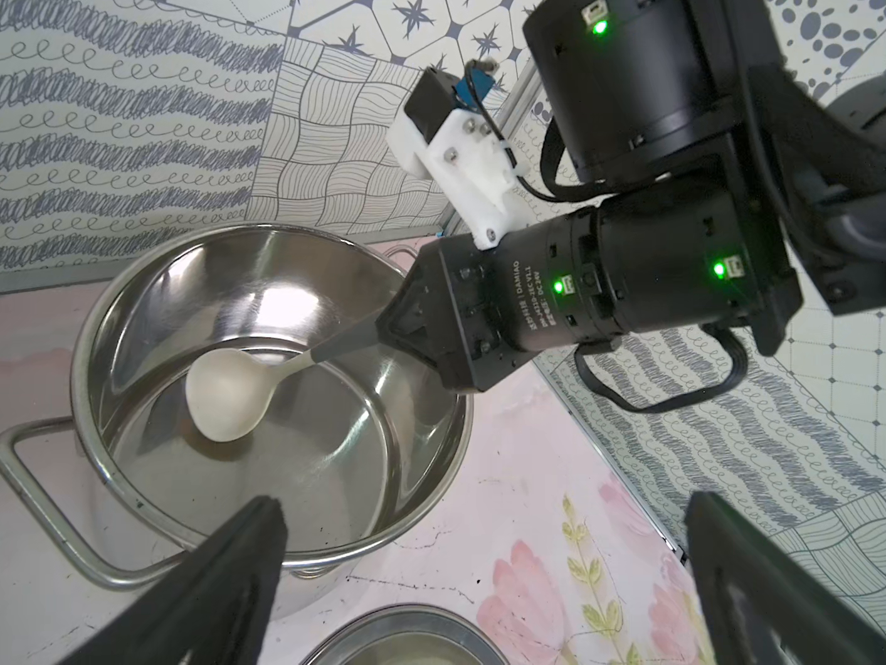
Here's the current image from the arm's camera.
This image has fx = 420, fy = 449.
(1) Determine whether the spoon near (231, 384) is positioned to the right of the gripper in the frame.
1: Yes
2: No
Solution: 2
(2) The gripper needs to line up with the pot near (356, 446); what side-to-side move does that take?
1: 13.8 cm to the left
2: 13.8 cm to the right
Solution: 1
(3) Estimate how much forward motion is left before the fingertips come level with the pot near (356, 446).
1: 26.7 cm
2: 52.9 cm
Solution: 1
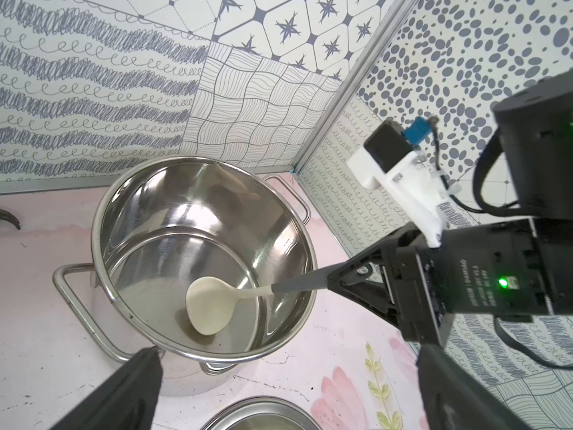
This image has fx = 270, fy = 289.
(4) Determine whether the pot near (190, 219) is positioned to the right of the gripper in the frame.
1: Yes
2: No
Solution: 2
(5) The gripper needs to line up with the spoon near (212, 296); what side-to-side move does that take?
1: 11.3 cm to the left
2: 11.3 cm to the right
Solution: 1
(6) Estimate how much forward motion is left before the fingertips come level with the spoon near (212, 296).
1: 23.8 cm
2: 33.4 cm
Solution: 1
